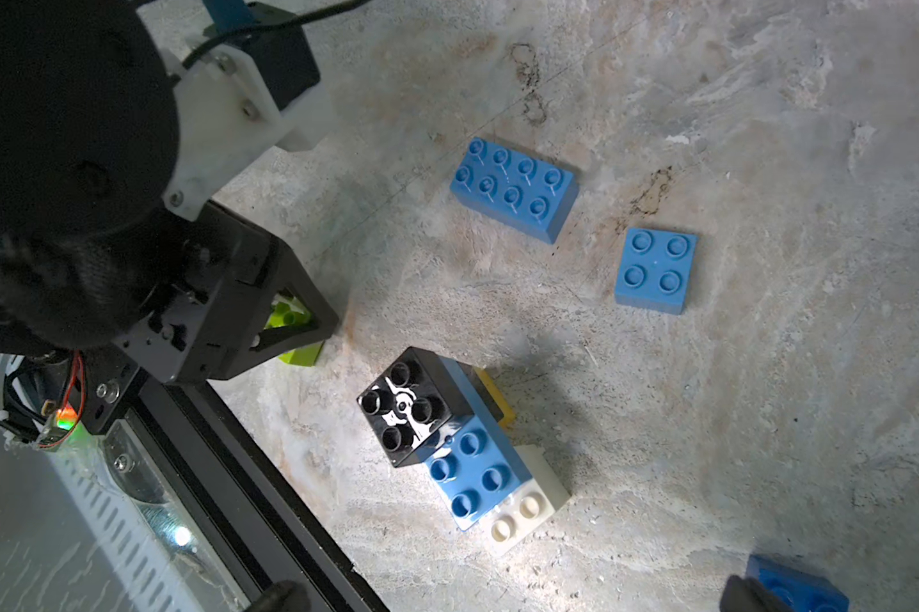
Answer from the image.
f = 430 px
Measuring x from the photo's centre, increasing to the right, is the square blue brick at pixel 654,269's horizontal error positive or negative? Answer: positive
In a swap of the long blue brick at pixel 475,472 and the square blue brick at pixel 654,269, is the long blue brick at pixel 475,472's trip across the image toward the left or right? Answer: right
If this photo were flipped upside down, would the white brick at pixel 530,508 appear below the square blue brick at pixel 654,269? Answer: no
